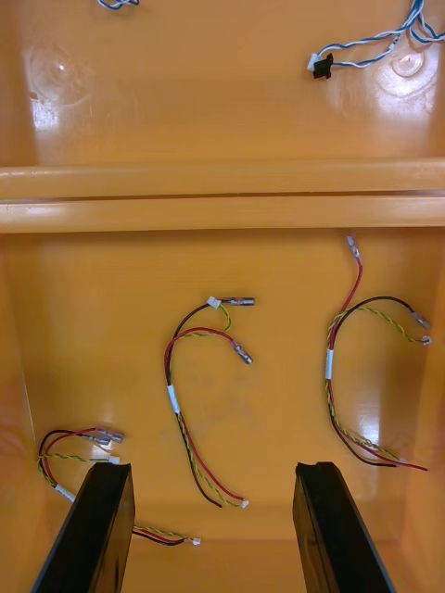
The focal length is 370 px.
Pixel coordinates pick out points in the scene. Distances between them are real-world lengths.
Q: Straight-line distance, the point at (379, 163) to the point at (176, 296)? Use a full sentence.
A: From the point at (379, 163) to the point at (176, 296) it is 14.7 cm.
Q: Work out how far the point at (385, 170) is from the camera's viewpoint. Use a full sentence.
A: The point at (385, 170) lies at roughly 17.2 cm from the camera.
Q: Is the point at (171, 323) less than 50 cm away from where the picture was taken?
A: Yes.
